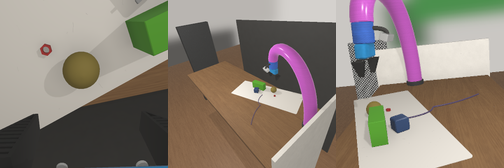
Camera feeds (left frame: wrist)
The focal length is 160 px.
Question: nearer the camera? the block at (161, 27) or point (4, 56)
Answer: The block at (161, 27) is nearer.

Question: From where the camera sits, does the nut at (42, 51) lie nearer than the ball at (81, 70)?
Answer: No

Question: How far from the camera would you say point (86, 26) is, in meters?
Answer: Depth: 0.244 meters.

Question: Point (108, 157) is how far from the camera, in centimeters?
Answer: Looks like 57.7 centimeters.

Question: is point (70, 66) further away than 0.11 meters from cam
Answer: Yes

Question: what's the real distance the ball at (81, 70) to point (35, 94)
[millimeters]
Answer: About 114 millimeters apart.

